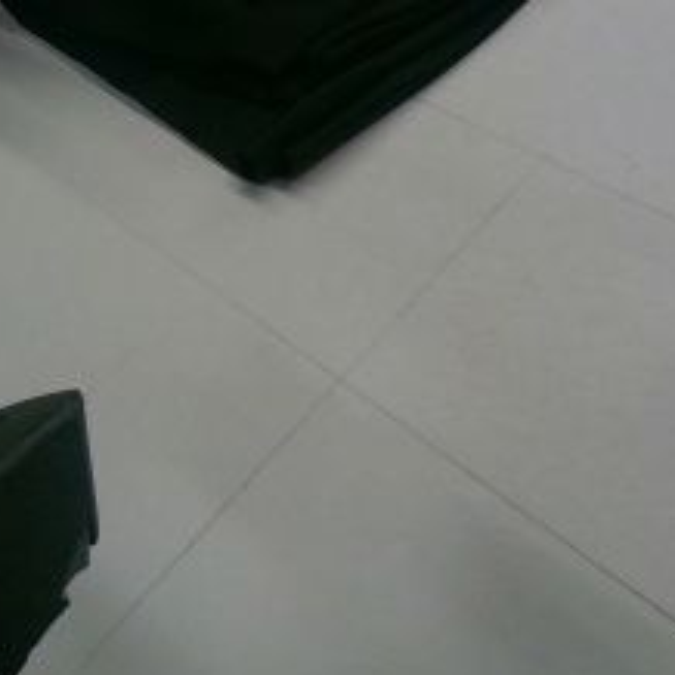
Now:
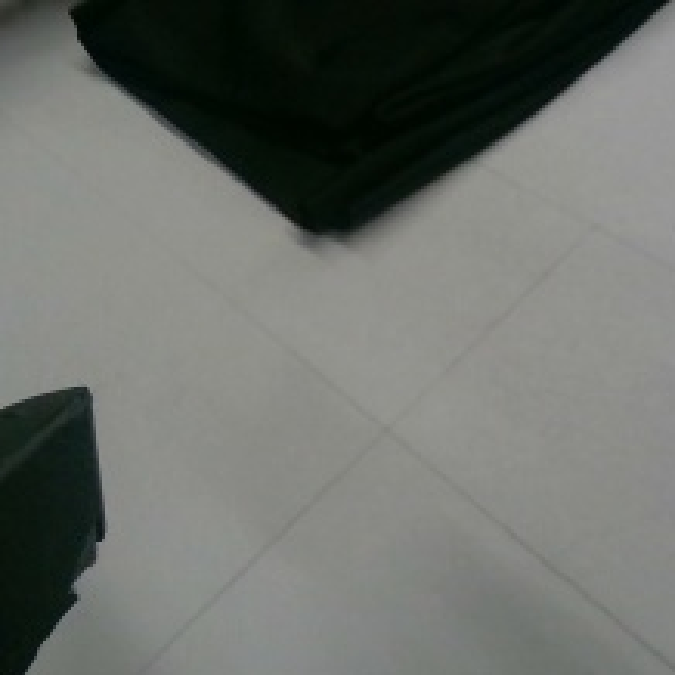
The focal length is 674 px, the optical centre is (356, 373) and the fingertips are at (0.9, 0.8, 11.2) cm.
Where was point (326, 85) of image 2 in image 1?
[257, 26]
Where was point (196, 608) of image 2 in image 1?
[154, 575]
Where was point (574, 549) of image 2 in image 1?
[535, 485]
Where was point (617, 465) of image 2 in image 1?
[577, 399]
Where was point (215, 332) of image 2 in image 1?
[157, 292]
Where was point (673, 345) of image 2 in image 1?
[628, 273]
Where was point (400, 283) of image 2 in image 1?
[347, 229]
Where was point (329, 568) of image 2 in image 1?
[289, 525]
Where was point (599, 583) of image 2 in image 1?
[563, 518]
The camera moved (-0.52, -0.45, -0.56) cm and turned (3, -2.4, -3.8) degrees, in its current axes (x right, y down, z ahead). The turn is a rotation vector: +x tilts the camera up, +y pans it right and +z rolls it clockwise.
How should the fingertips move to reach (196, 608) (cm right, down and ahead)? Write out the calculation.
In image 1: (154, 575)
Lens distortion: small
Corrected for the turn = (154, 575) rotated by (-3, 2.4, 3.8) degrees = (167, 598)
Parallax in x = 167 - 196 = -29 px
Pixels from centre = 167 - 356 = -189 px
Depth = (focal length * move right - pixels from centre * move ahead) / parallax = (674 * (-0.52) - (-189) * (-0.56)) / (-29) = (-350.48 - 105.84) / (-29) = -456.32 / (-29) = 15.7 cm
Right of the camera = (x - centre x) * depth / focal length = (196 - 356) * 15.7 / 674 = -3.7 cm
Down from the camera = (y - centre y) * depth / focal length = (608 - 373) * 15.7 / 674 = 5.5 cm
Offset = (right, down, depth) - fingertips = (-3.7, 5.5, 15.7) - (0.9, 0.8, 11.2) = (-4.6, 4.7, 4.5) cm
Between the fingers? no
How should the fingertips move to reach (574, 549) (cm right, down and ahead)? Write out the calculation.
In image 1: (535, 485)
Lens distortion: small
Corrected for the turn = (535, 485) rotated by (-3, 2.4, 3.8) degrees = (558, 536)
Parallax in x = 558 - 574 = -16 px
Pixels from centre = 558 - 356 = 202 px
Depth = (focal length * move right - pixels from centre * move ahead) / parallax = (674 * (-0.52) - 202 * (-0.56)) / (-16) = (-350.48 - (-113.12)) / (-16) = -237.36 / (-16) = 14.8 cm
Right of the camera = (x - centre x) * depth / focal length = (574 - 356) * 14.8 / 674 = 4.8 cm
Down from the camera = (y - centre y) * depth / focal length = (549 - 373) * 14.8 / 674 = 3.9 cm
Offset = (right, down, depth) - fingertips = (4.8, 3.9, 14.8) - (0.9, 0.8, 11.2) = (3.9, 3.1, 3.6) cm
Between the fingers? no
